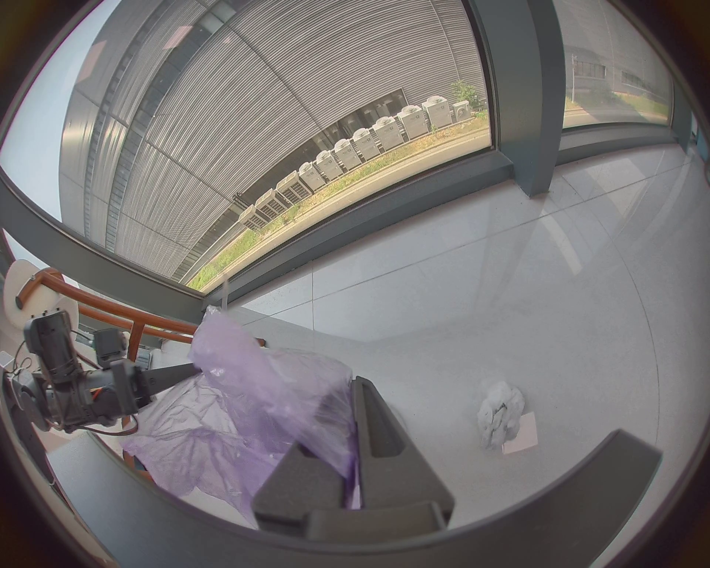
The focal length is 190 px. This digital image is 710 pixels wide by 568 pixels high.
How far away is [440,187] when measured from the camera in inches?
16.24

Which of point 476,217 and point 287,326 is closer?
point 476,217

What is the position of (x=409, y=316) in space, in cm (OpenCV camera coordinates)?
(11.5, 6.7, 39.2)

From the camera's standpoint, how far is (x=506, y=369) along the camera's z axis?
0.263 m

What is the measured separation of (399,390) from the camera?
0.344 metres

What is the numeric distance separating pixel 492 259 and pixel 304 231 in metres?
0.537

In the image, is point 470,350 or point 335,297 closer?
point 470,350

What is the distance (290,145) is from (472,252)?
1.632 feet

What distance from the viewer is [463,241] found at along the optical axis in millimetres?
388

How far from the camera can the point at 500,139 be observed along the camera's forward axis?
1.044ft

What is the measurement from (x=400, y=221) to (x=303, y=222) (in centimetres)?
31.2

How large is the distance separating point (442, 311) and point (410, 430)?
0.241 m

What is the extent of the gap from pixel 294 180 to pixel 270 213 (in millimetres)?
148

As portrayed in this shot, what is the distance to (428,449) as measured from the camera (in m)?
0.270

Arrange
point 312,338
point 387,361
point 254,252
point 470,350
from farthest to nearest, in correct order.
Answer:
point 254,252
point 312,338
point 387,361
point 470,350

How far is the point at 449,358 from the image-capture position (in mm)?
322

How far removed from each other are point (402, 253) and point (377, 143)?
0.284m

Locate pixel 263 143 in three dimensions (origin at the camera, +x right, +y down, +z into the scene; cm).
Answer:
(-23.1, -35.8, 39.4)

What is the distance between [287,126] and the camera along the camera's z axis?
0.365 metres

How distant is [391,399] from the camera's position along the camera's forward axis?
34.5 cm

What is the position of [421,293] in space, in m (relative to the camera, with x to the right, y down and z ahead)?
(0.141, 0.019, 0.398)

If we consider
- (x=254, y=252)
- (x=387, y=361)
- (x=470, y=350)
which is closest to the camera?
(x=470, y=350)

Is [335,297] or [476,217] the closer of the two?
[476,217]
